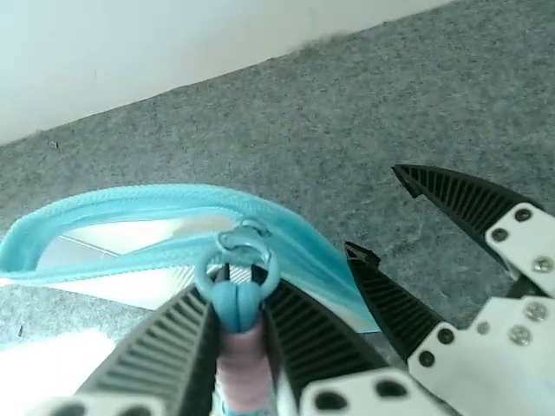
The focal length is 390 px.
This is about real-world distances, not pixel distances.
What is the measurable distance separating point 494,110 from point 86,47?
0.385 meters

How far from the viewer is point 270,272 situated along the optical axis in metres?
0.115

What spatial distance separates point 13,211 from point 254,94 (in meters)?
0.280

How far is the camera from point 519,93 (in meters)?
0.328

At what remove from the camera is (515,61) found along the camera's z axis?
335 mm

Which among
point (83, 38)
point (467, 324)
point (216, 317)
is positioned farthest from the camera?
point (83, 38)

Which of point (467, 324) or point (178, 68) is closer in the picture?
point (467, 324)

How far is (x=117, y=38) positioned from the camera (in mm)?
390

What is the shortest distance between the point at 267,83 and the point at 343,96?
76 mm

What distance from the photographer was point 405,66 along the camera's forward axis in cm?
35.5

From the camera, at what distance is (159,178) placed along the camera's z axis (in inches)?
15.11

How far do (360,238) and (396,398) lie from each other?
0.261 m

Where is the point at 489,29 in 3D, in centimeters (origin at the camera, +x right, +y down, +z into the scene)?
(18.7, -16.1, 34.7)

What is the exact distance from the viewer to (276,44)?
0.391m

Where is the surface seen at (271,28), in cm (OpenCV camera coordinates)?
(-0.6, -18.5, 39.6)

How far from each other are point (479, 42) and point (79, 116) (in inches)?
16.20

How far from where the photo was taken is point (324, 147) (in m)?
0.354

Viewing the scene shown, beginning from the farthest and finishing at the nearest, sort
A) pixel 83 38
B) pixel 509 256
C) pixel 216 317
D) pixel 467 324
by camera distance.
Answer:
pixel 83 38, pixel 467 324, pixel 509 256, pixel 216 317

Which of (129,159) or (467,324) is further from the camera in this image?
(129,159)

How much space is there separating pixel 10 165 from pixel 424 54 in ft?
1.438

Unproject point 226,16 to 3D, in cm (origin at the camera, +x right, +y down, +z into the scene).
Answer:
(-5.1, -19.4, 39.2)

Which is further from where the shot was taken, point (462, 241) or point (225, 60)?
point (225, 60)

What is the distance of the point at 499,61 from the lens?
0.338m
